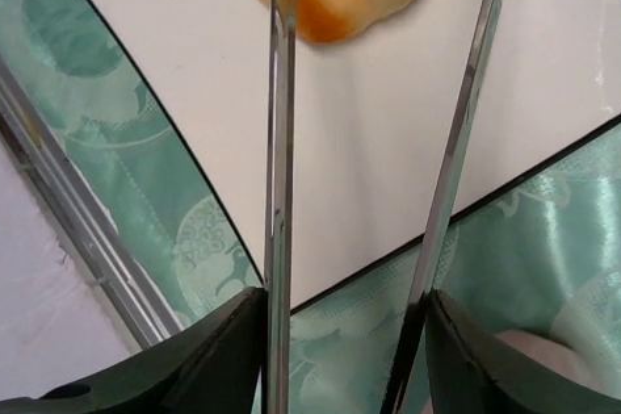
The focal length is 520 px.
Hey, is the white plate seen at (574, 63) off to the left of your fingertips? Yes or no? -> No.
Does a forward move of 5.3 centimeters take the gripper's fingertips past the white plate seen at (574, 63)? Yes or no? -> No.
